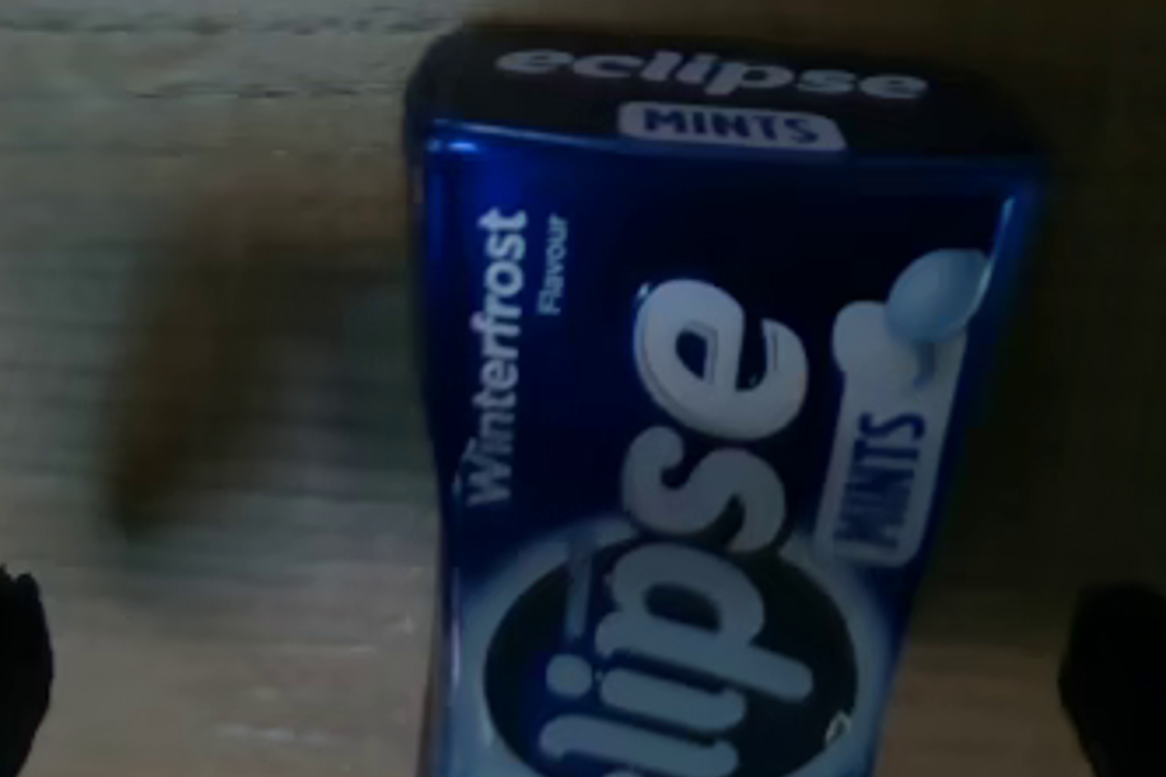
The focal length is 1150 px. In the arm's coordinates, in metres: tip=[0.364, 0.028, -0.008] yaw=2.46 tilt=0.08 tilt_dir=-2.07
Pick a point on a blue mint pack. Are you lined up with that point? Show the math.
Blue mint pack: pixel (702, 428)
Spot straight below the gripper: (571, 579)
Error right in the image: about 0.009 m
Error up in the image: about 0.027 m
Image right, in the arm's axes = (cos(yaw), sin(yaw)) = (cos(2.46), sin(2.46)) = (-0.777, 0.630)
Image up, in the arm's axes = (-sin(yaw), cos(yaw)) = (-0.630, -0.777)
Move = error right * image right + error up * image up = 0.009 * (-0.777, 0.630) + 0.027 * (-0.630, -0.777) = (-0.024, -0.015) m
Target = tip + move = (0.364, 0.028) + (-0.024, -0.015) = (0.340, 0.013) m
Length of the move = sqrt((-0.024)^2 + (-0.015)^2) = 0.028 m
Lined up (within 0.02 m)? 0.028 >= 0.02, so no
